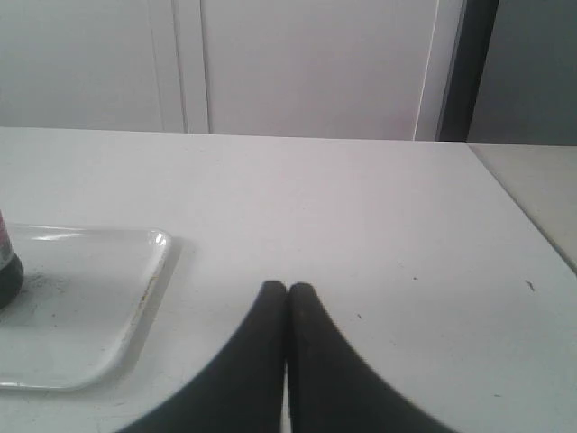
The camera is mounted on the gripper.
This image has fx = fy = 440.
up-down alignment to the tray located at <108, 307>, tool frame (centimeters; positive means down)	14.7
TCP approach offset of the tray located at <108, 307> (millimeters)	220
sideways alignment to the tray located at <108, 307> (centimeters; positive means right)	-14.7
